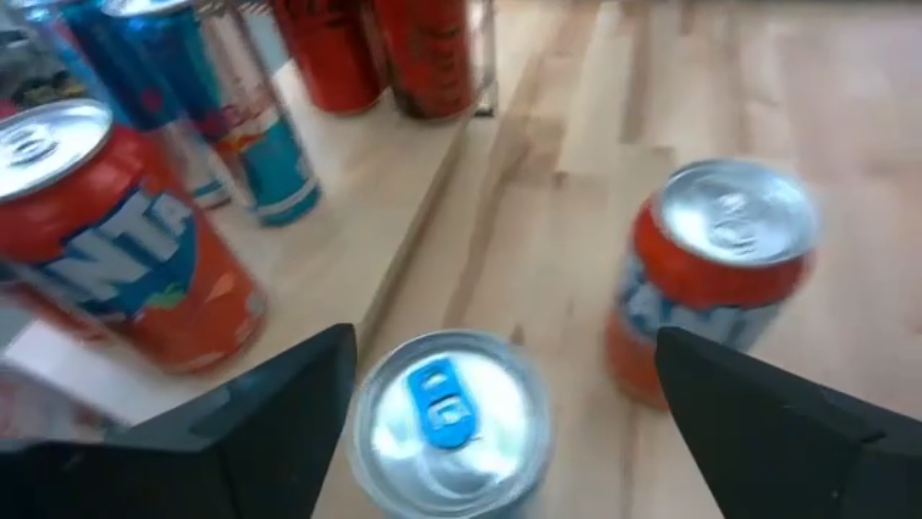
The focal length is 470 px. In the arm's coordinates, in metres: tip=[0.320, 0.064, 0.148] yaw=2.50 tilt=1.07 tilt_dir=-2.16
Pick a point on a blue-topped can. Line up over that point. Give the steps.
Blue-topped can: at (188, 33)
Where the gripper would land: (510, 388)
Error right in the picture ≈ -0.132 m
Error up in the picture ≈ 0.153 m
Picture right, in the arm's axes = (cos(yaw), sin(yaw)) = (cos(2.50), sin(2.50)) = (-0.801, 0.598)
Picture up, in the arm's axes = (-sin(yaw), cos(yaw)) = (-0.598, -0.801)
Move = error right × picture right + error up × picture up = -0.132 × (-0.801, 0.598) + 0.153 × (-0.598, -0.801) = (0.014, -0.201) m
Goal = tip + move = (0.320, 0.064) + (0.014, -0.201) = (0.334, -0.137) m
Distance to move = √(0.014² + (-0.201)²) = 0.201 m
Lined up before moving (within 0.02 m)? 0.201 ≥ 0.02, so no
